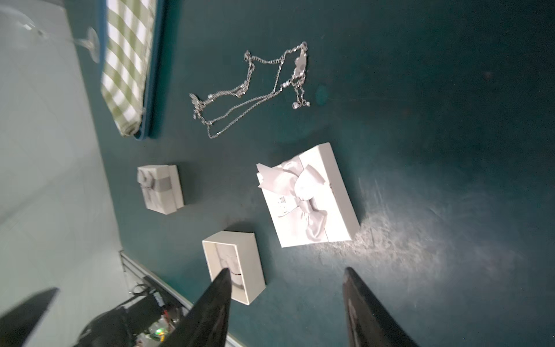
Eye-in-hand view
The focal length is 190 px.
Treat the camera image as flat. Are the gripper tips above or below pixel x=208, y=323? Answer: Above.
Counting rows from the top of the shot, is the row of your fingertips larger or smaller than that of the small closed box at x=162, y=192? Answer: Larger.
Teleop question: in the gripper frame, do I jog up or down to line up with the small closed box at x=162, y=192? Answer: down
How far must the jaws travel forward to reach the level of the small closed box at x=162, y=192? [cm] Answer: 20.5
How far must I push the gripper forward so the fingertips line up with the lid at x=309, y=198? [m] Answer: 0.075
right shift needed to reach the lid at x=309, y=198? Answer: Yes.
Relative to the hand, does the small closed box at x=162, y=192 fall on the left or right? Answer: left
